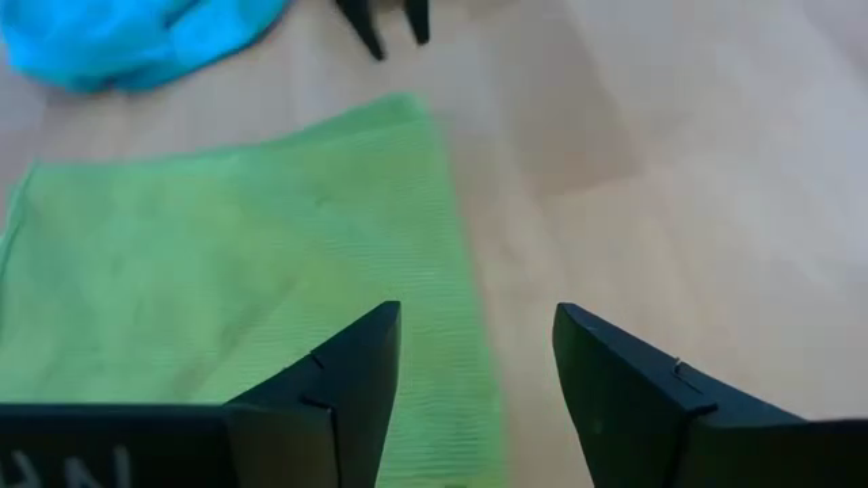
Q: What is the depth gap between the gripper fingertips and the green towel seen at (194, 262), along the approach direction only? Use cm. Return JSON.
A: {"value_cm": 7.8}
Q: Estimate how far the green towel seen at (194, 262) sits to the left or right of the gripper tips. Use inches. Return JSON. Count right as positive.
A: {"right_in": -4.6}
